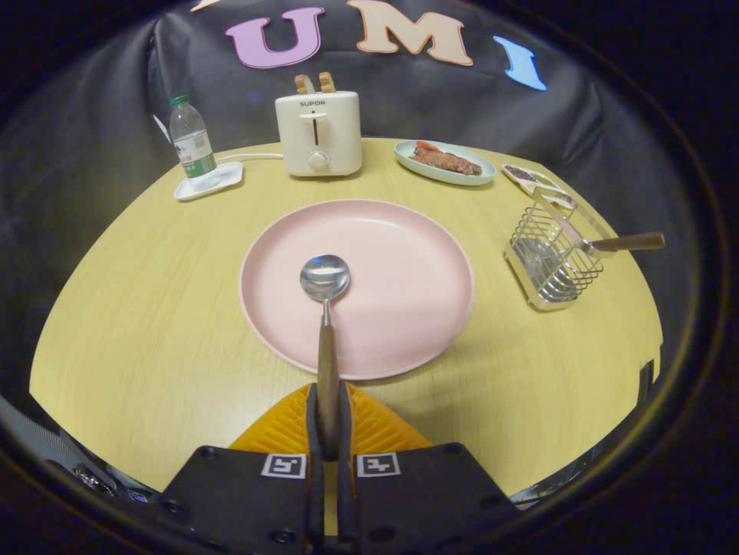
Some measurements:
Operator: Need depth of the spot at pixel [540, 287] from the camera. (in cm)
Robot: 21.4cm.
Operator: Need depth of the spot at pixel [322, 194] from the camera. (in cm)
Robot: 36.1cm.
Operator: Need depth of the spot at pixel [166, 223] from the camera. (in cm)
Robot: 30.7cm.
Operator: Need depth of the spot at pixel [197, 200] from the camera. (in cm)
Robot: 35.7cm.
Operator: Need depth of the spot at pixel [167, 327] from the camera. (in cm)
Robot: 18.4cm.
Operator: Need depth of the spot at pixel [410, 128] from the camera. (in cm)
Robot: 63.9cm.
